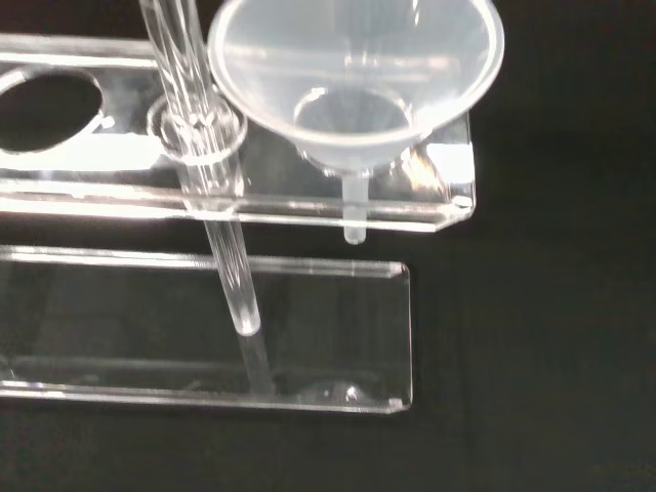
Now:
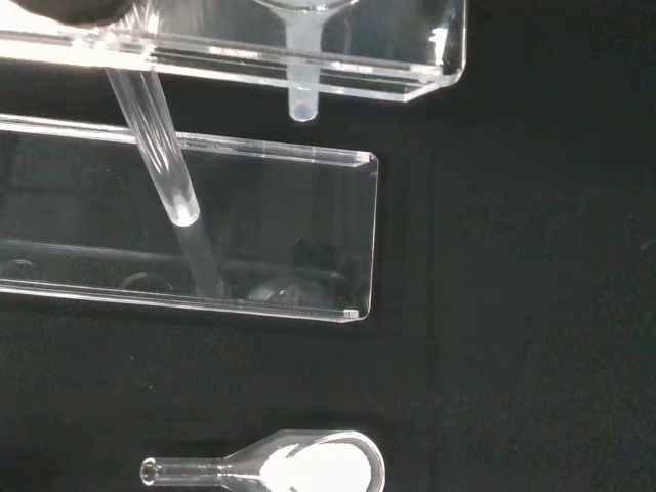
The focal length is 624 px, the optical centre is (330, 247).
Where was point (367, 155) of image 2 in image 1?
[399, 265]
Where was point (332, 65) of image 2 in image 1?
[377, 208]
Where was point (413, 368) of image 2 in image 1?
[454, 454]
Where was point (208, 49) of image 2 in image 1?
[289, 202]
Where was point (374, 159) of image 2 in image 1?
[405, 269]
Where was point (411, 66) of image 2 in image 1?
[437, 205]
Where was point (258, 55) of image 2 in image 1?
[322, 205]
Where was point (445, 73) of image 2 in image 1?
[462, 208]
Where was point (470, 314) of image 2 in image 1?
[502, 402]
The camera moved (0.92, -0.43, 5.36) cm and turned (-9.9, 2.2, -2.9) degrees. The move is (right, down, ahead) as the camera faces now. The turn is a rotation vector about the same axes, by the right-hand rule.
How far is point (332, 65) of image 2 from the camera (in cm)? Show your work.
In image 1: (377, 208)
Lens distortion: small
With the camera's turn undone = (377, 208) rotated by (9.9, -2.2, 2.9) degrees = (359, 100)
Disparity in y = 100 - 65 = 35 px
Pixels from centre = 100 - 247 = -147 px
Depth = (focal length * move down - pixels from centre * move ahead) / disparity = (624 * (-0.43) - (-147) * 5.36) / 35 = (-268.32 - (-787.92)) / 35 = 519.6 / 35 = 14.8 cm
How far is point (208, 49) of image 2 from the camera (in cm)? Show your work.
In image 1: (289, 202)
Lens distortion: small
With the camera's turn undone = (289, 202) rotated by (9.9, -2.2, 2.9) degrees = (269, 88)
Disparity in x = 269 - 208 = 61 px
Pixels from centre = 269 - 330 = -61 px
Depth = (focal length * move right - pixels from centre * move ahead) / disparity = (624 * 0.92 - (-61) * 5.36) / 61 = (574.08 - (-326.96)) / 61 = 901.04 / 61 = 14.8 cm
